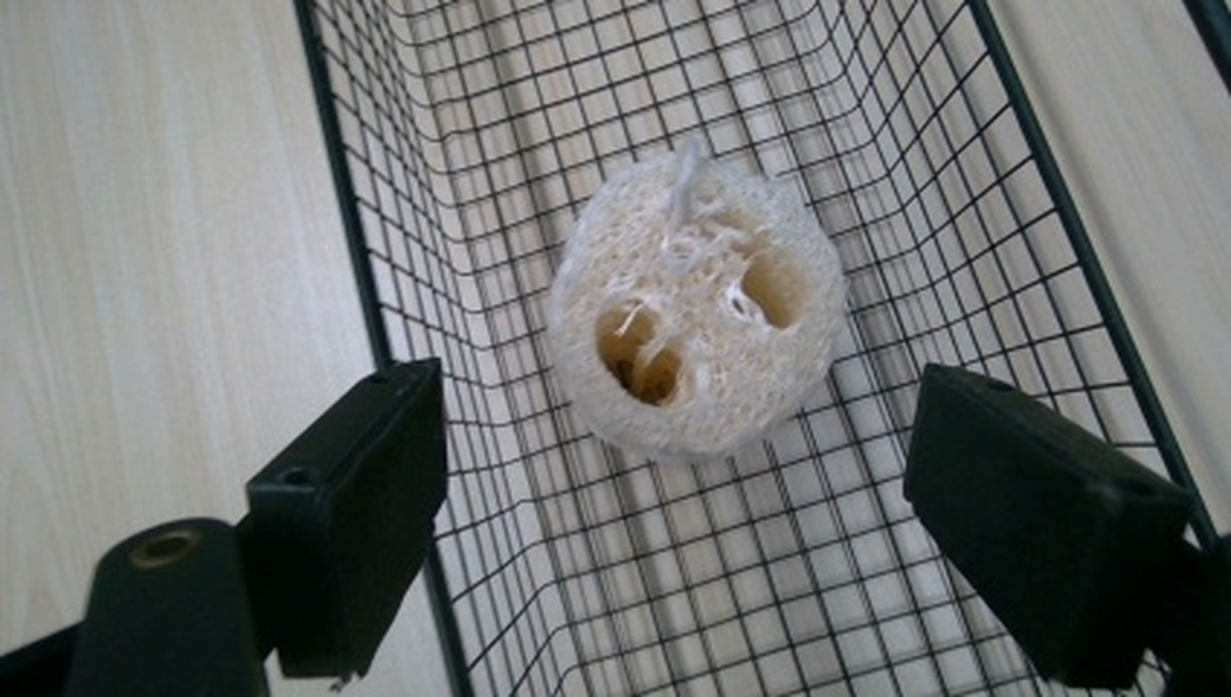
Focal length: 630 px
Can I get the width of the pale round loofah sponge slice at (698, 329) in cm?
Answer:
Around 6.0 centimeters
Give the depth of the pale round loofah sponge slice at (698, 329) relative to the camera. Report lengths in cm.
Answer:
Around 12.9 centimeters
